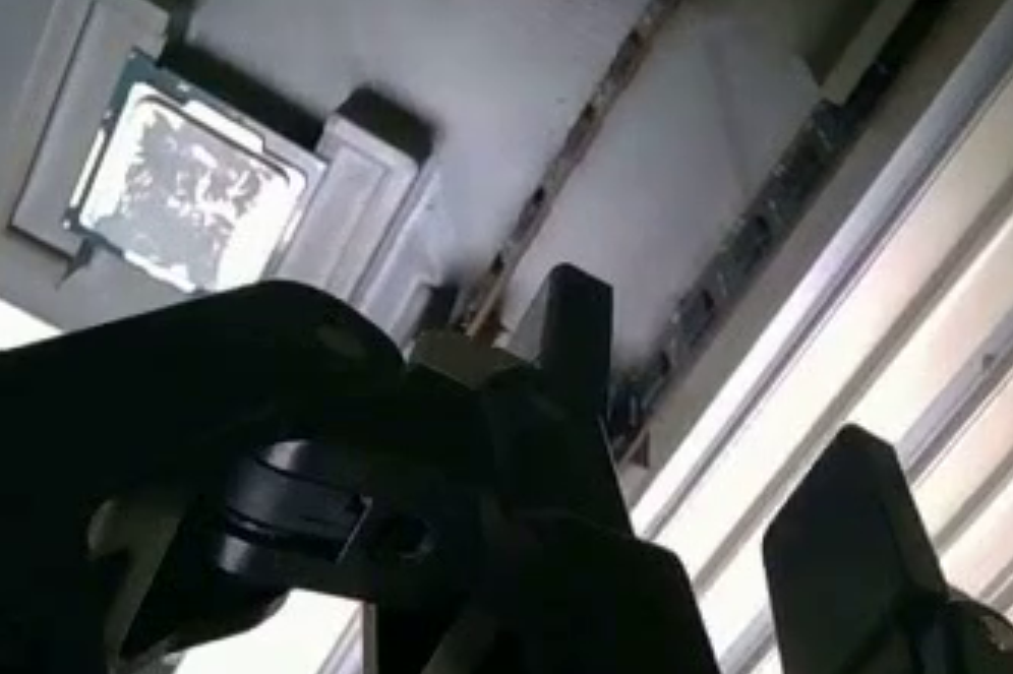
Operator: What would you say the width of the square silver processor chip seen at (193, 193) is?
Robot: 36 mm.
